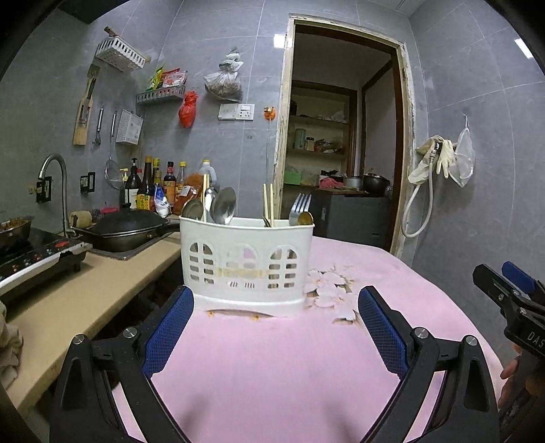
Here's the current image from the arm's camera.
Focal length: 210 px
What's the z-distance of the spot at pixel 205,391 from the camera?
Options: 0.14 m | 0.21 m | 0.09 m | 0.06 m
0.14 m

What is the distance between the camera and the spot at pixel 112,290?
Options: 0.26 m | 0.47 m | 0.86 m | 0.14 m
0.26 m

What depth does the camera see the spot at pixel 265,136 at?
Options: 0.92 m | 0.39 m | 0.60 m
0.92 m

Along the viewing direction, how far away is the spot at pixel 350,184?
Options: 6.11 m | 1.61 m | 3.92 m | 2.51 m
1.61 m

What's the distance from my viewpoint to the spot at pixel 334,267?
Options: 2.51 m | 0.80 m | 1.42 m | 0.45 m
0.45 m

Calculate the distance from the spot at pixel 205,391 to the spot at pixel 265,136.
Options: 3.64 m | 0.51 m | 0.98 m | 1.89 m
0.98 m

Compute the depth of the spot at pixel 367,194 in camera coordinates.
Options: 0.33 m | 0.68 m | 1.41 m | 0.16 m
1.41 m

